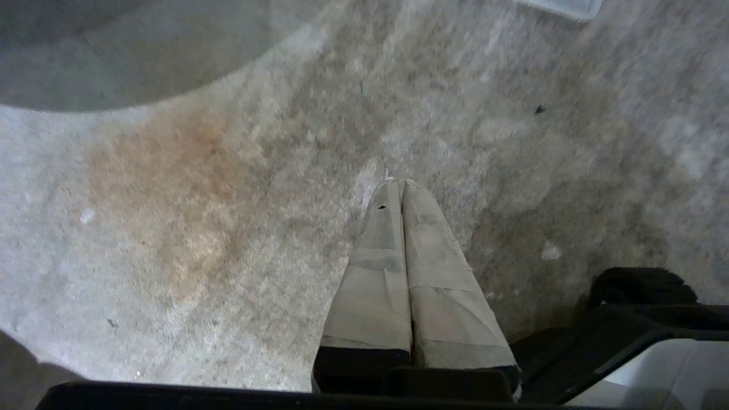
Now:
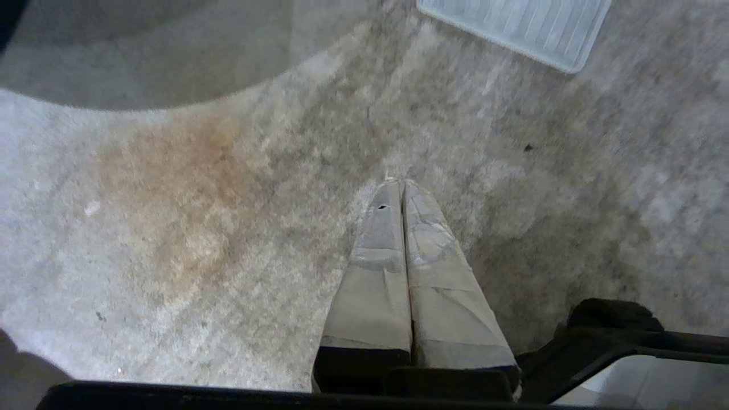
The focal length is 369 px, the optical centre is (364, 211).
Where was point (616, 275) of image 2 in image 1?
[641, 239]
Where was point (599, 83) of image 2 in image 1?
[617, 29]
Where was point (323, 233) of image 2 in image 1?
[326, 221]
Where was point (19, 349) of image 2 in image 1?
[39, 361]
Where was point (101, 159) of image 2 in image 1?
[88, 165]
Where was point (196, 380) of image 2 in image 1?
[214, 377]
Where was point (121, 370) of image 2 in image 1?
[139, 373]
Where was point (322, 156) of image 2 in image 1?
[317, 139]
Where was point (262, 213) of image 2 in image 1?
[261, 206]
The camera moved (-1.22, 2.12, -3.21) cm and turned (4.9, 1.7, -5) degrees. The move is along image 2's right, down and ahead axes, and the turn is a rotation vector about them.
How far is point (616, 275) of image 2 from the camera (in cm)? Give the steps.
Match in image 1: (641, 239)
Lens distortion: small
With the camera's turn undone = (641, 239) rotated by (-4.9, -1.7, 5) degrees = (623, 294)
Shift in y = 294 - 275 = 19 px
Pixels from centre = 294 - 211 = 83 px
Depth = (focal length * move down - pixels from centre * move ahead) / shift = (369 * 2.12 - 83 * (-3.21)) / 19 = (782.28 - (-266.43)) / 19 = 1048.71 / 19 = 55.2 cm
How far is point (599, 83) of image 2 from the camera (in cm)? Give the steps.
Match in image 1: (617, 29)
Lens distortion: small
With the camera's turn undone = (617, 29) rotated by (-4.9, -1.7, 5) degrees = (606, 90)
Shift in x = 606 - 599 = 7 px, too small to triangulate
Depth by eye: about 55.6 cm
